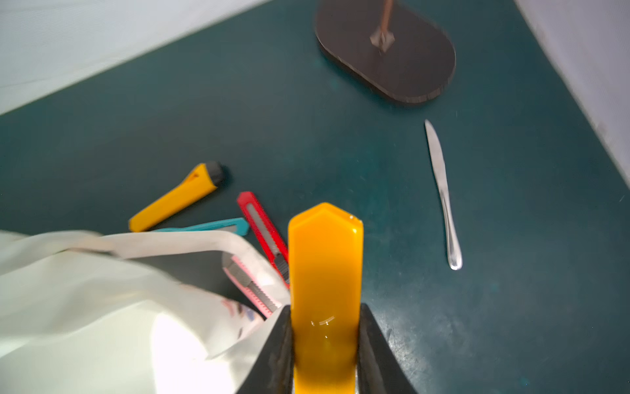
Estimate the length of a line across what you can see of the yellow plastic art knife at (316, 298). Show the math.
True size ≈ 2.5 cm
Edge pixels: (291, 298), (360, 298)
Size in pixels = 360 - 291 = 69 px
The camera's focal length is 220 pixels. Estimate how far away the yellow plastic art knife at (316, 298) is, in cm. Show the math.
Depth = focal length × true size / size in pixels = 220 × 2.5 / 69 = 8.0 cm
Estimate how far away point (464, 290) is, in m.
0.28
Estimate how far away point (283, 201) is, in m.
0.32
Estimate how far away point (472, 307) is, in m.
0.28
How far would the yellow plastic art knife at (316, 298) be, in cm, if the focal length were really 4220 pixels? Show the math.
Depth = focal length × true size / size in pixels = 4220 × 2.5 / 69 = 152.9 cm
